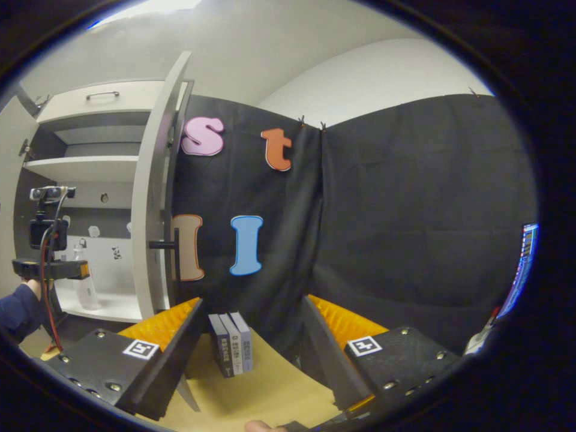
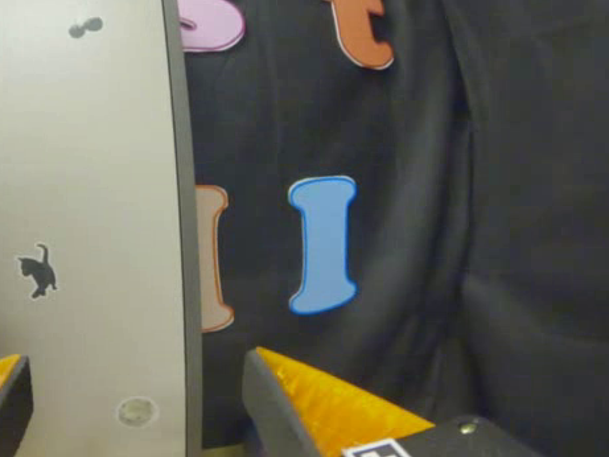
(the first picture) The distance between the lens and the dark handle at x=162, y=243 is 18.4 cm.
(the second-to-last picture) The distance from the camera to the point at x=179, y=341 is 7.2 cm.
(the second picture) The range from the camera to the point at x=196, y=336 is 41.3 cm.
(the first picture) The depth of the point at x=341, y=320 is 10.9 cm.
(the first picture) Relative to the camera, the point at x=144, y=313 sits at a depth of 14.0 cm.
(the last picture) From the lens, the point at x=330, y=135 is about 87.7 cm away.
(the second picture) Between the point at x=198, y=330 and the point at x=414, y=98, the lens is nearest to the point at x=198, y=330.
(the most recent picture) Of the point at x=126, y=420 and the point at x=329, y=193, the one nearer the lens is the point at x=126, y=420.
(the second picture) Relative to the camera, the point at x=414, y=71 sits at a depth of 97.0 cm.
